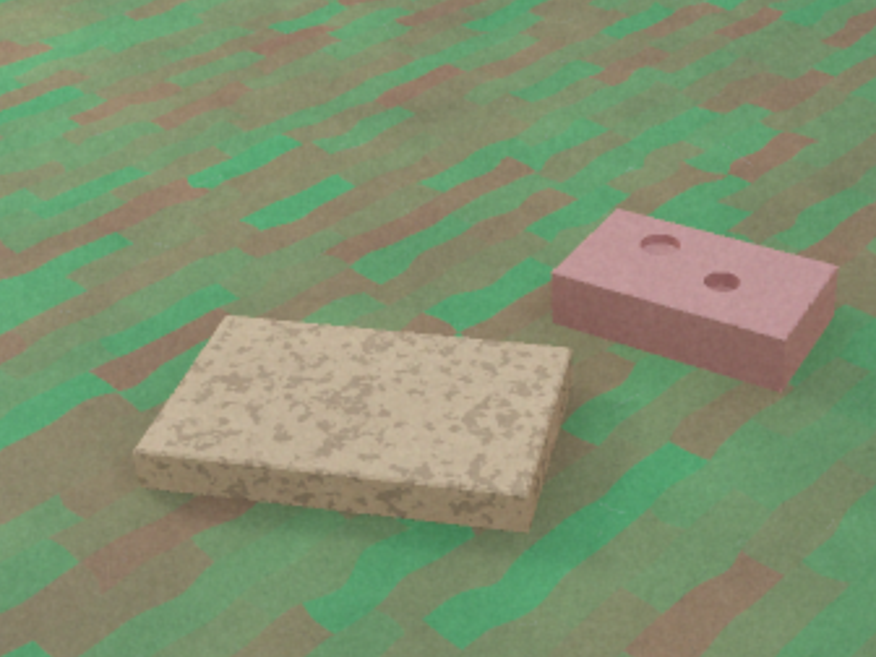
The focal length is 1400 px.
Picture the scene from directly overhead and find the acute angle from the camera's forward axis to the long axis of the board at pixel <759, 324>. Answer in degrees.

54

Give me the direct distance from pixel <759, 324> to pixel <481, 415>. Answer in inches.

3

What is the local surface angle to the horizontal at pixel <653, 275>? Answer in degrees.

0

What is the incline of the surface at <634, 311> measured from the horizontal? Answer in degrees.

89

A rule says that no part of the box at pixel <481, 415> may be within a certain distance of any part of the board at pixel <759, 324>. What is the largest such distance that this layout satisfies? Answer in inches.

1

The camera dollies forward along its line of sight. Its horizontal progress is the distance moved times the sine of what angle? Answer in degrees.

55

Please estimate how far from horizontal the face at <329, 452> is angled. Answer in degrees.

0

